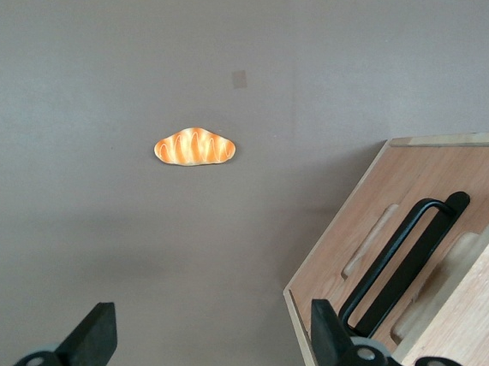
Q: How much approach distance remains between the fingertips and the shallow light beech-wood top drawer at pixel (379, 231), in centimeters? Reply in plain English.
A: The along-axis distance from the fingertips to the shallow light beech-wood top drawer at pixel (379, 231) works out to 26.8 cm.
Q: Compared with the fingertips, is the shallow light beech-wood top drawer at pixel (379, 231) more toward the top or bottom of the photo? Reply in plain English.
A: The shallow light beech-wood top drawer at pixel (379, 231) is nearer the top of the photo than the fingertips.
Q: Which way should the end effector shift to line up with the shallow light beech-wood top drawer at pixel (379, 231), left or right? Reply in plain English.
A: The shallow light beech-wood top drawer at pixel (379, 231) is positioned to the gripper's right.
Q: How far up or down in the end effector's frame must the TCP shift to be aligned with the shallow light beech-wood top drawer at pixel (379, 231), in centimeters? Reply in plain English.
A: The up/down offset of the shallow light beech-wood top drawer at pixel (379, 231) from the tool axis, in the gripper's own frame, is 5.5 cm down.
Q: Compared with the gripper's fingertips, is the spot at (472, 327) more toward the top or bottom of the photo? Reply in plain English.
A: The spot at (472, 327) is nearer the bottom of the photo than the gripper's fingertips.
